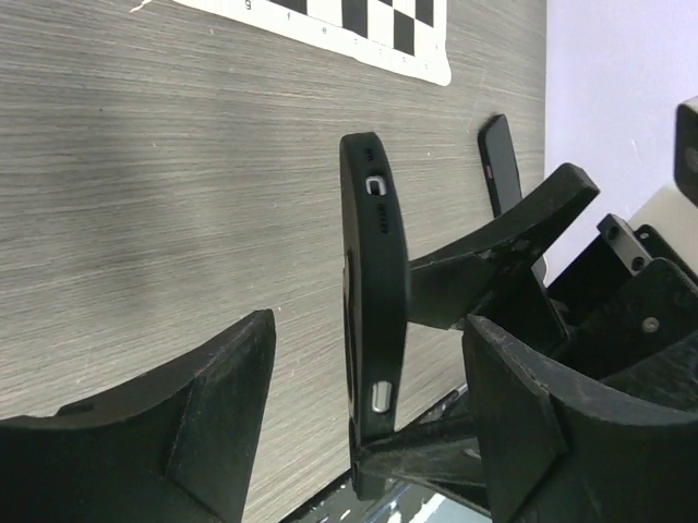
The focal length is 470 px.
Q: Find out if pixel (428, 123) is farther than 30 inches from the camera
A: no
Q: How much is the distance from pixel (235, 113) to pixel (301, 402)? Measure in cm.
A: 22.9 centimeters
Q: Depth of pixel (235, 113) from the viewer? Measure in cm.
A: 32.2 centimeters
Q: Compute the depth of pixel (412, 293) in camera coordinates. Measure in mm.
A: 222 millimeters
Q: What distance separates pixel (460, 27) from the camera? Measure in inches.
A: 21.2 inches
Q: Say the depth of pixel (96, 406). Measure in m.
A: 0.077 meters
